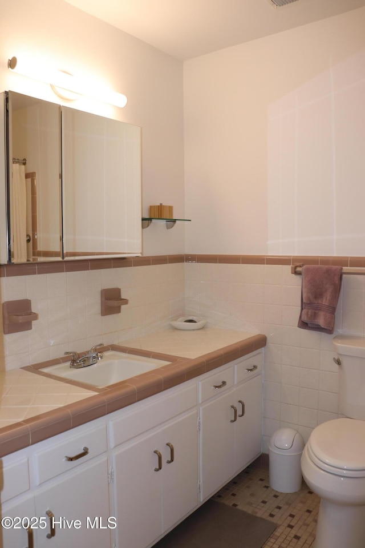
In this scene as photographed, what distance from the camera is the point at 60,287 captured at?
2258 millimetres

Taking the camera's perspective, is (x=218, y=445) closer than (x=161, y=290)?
Yes

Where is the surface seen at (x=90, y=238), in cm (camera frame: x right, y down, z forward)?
(-44, -17, 222)

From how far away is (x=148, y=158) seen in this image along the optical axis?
111 inches

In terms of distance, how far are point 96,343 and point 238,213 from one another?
1174 millimetres

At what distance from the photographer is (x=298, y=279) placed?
266cm

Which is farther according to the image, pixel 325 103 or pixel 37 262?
pixel 325 103

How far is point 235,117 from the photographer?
2.88 metres

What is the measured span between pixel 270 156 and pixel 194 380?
4.53ft

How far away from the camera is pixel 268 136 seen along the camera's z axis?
9.01ft

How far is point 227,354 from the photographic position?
2.41 metres

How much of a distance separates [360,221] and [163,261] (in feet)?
3.87

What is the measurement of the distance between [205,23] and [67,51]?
78 cm

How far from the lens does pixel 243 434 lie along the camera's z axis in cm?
263

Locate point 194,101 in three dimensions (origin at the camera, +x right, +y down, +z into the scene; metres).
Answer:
(0.08, -1.12, 3.04)

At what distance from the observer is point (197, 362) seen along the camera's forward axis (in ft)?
7.22

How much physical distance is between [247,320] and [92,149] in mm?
1371

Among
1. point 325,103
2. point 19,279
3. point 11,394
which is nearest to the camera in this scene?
point 11,394

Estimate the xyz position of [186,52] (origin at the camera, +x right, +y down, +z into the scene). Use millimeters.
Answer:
(23, -1375, 2910)

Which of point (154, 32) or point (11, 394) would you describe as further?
point (154, 32)

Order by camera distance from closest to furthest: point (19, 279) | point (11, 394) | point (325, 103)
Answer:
point (11, 394) < point (19, 279) < point (325, 103)

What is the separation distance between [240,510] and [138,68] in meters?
2.47

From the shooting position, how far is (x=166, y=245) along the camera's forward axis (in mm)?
2992
